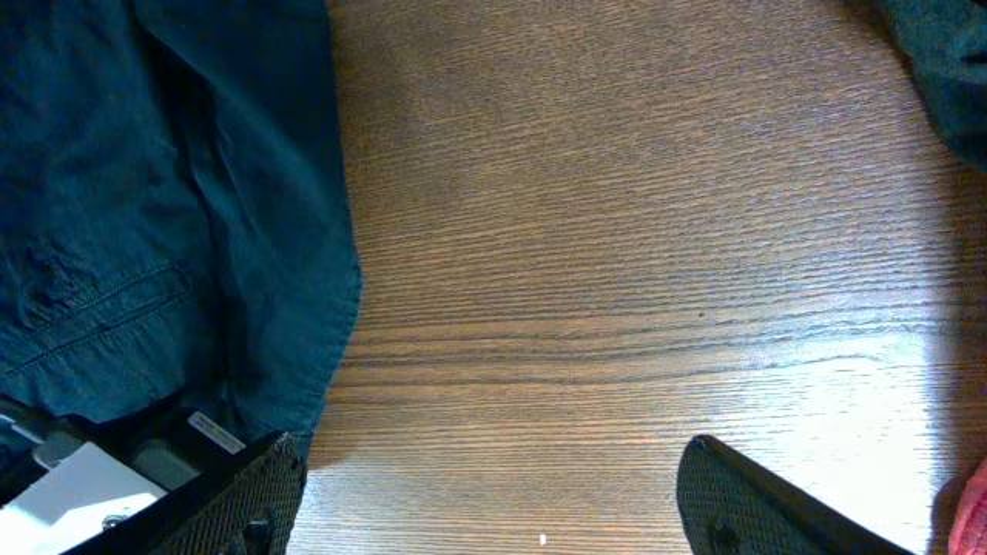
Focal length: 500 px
Input: How far apart sideways are the gripper tips and the fabric near x=179, y=270, and in what direction? I need it in cm.
Output: left by 15.1
Input: Suppose you drive the end effector forward by 10 cm. Would you still come up short of the fabric near x=179, y=270?
Output: yes
